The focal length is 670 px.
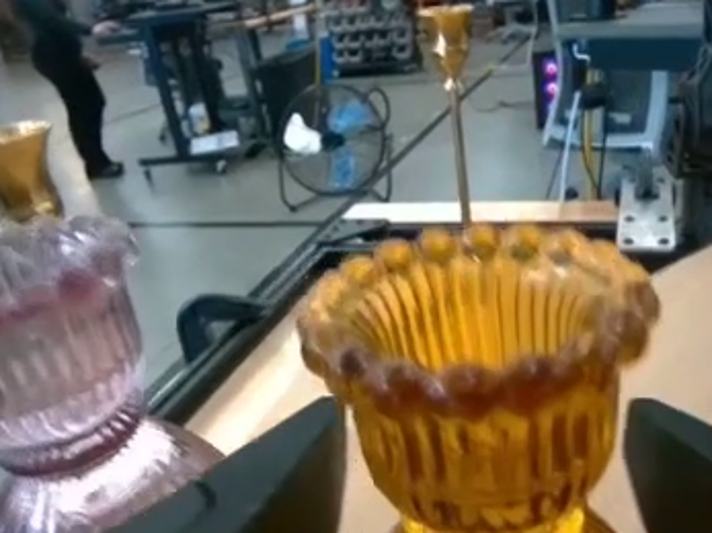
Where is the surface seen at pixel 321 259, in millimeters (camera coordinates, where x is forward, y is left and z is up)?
(679, 33, 6)

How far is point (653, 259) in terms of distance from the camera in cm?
55.1

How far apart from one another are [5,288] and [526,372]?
74 millimetres

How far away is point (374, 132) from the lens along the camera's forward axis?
394.6 centimetres

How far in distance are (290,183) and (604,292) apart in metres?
3.81

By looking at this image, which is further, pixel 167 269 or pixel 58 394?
pixel 167 269

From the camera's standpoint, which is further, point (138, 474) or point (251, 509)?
point (138, 474)

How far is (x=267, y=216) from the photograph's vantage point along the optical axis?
3.51 m

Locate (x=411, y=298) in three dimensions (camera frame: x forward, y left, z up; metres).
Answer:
(0.117, -0.010, -0.006)

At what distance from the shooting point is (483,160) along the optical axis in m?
3.56

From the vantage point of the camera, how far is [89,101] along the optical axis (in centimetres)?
401.2

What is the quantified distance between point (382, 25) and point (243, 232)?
6.853 ft

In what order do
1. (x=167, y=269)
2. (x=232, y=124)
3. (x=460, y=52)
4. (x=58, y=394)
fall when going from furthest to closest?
(x=232, y=124) > (x=167, y=269) > (x=460, y=52) > (x=58, y=394)

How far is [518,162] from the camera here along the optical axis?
3.42m

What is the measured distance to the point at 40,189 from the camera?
0.20 m

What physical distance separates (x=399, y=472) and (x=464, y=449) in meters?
0.01

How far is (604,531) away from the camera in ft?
0.34
